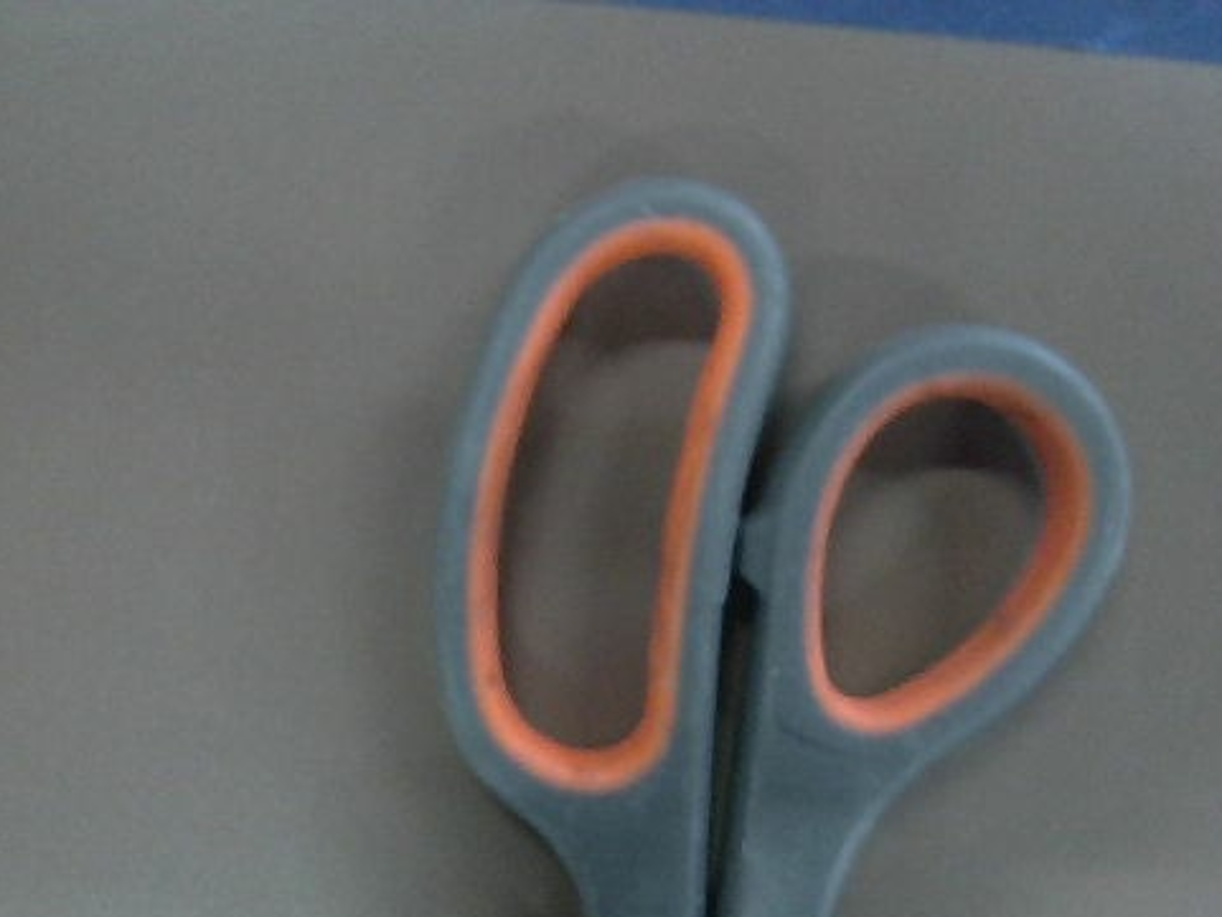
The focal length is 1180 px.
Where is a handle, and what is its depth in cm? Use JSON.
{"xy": [618, 806], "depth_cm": 13.5}
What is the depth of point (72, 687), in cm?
14.3
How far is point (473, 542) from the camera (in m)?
0.138
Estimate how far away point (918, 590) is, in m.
0.142
